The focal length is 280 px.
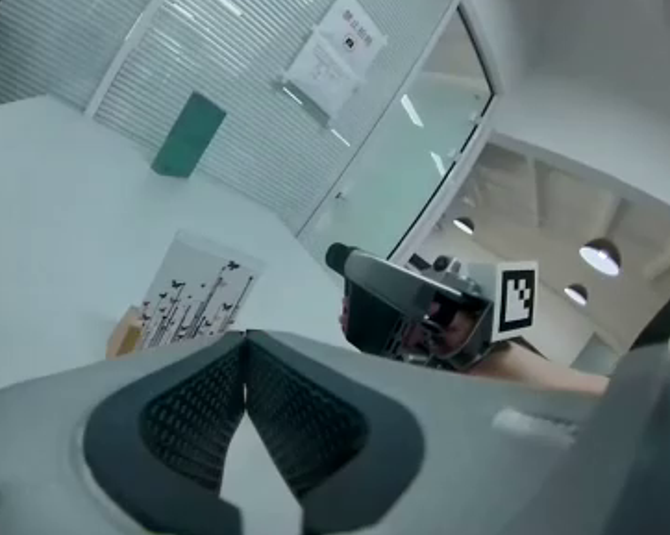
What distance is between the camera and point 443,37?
1342mm

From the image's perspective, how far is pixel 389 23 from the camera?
1.040 meters

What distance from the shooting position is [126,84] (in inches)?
23.40

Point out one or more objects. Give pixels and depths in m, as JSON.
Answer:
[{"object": "card", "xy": [197, 287], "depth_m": 0.215}]

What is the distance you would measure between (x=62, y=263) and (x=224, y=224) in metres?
0.483

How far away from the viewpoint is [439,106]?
1622 millimetres

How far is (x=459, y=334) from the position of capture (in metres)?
0.247

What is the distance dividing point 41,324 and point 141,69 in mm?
889

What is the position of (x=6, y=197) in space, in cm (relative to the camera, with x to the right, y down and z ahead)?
(-40.9, -6.2, 19.1)

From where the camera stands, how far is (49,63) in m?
0.401

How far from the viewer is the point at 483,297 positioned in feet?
0.808

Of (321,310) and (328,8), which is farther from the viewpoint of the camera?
(328,8)

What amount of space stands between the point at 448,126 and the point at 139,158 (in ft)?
6.262

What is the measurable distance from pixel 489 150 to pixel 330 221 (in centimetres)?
397.8

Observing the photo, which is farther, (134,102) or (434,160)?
(434,160)

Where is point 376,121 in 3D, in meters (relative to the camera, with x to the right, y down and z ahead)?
(0.243, -0.722, 1.321)

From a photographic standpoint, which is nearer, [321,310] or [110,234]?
[110,234]

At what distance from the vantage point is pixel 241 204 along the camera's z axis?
0.981 metres
